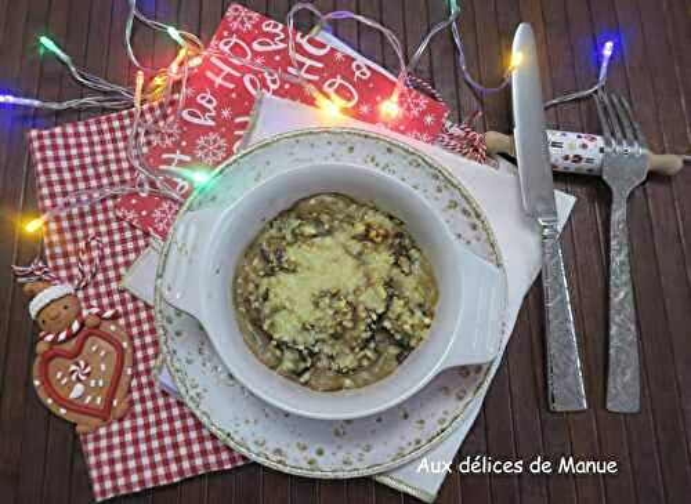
The estimated width of the metal knife is 1.8 centimeters.
The distance from the metal knife located at (547, 223) to the metal fork located at (621, 272) is 6.0 centimeters.
The span of the metal fork along its longest direction is 20.2 centimeters.
At full length, the metal knife measures close to 24.0 centimeters.
